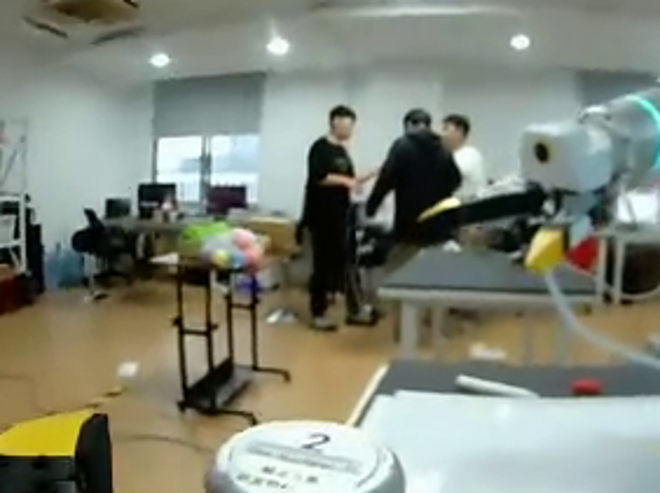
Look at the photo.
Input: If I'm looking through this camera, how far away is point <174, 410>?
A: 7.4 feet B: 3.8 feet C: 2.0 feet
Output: A: 7.4 feet
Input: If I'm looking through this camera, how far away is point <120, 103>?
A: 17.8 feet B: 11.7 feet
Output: A: 17.8 feet
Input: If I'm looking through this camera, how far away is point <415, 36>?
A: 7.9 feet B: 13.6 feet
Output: B: 13.6 feet
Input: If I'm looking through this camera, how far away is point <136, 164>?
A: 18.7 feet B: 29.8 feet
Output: A: 18.7 feet
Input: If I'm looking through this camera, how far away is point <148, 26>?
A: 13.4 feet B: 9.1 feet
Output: A: 13.4 feet
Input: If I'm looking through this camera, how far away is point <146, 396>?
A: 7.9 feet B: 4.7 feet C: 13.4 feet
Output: A: 7.9 feet
